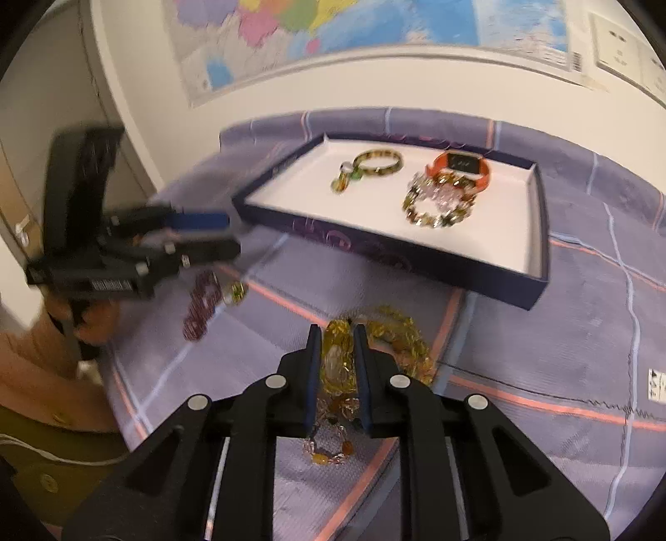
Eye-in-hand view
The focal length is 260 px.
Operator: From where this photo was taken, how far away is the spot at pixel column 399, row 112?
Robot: Estimated at 343 millimeters.
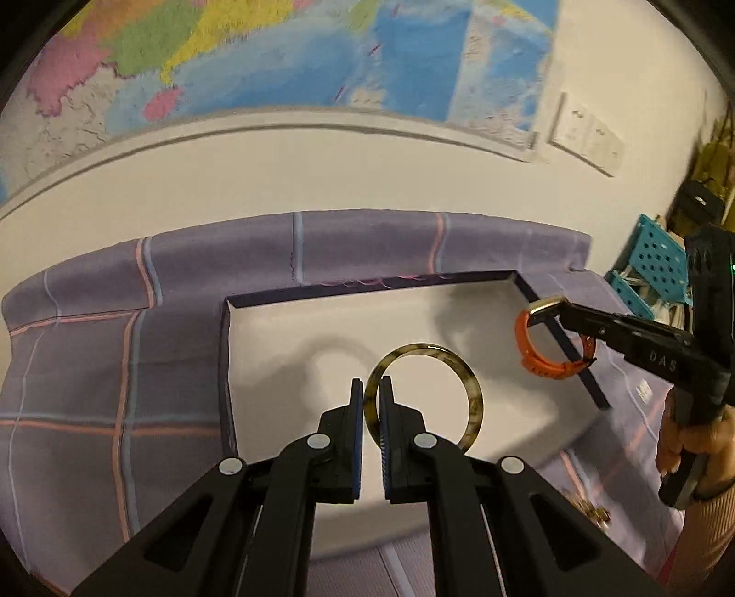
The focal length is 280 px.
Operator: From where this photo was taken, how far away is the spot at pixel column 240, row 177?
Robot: Estimated at 226 millimeters.
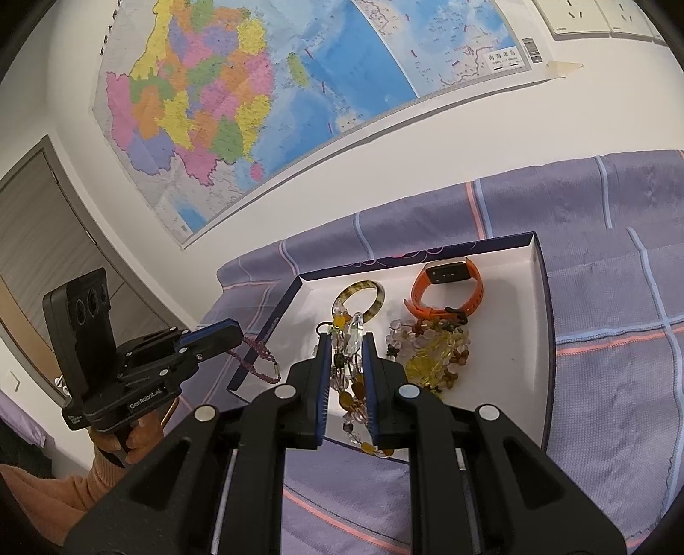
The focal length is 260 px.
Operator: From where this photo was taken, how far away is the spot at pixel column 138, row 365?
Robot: Estimated at 169 millimeters.
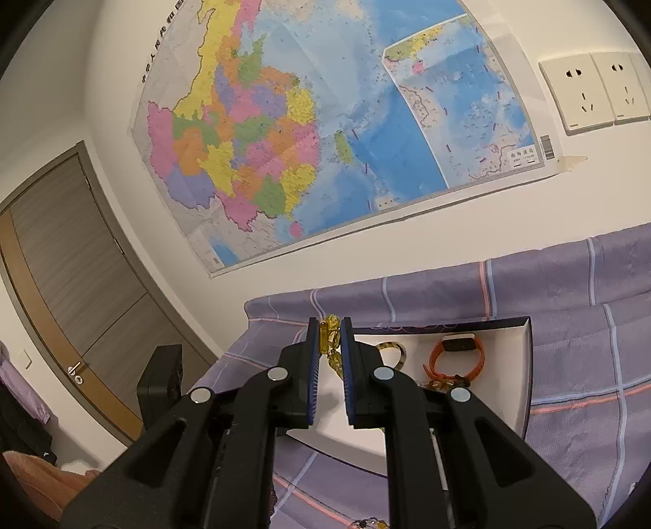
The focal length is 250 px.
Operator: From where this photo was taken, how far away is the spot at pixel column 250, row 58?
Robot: Estimated at 284 millimeters.
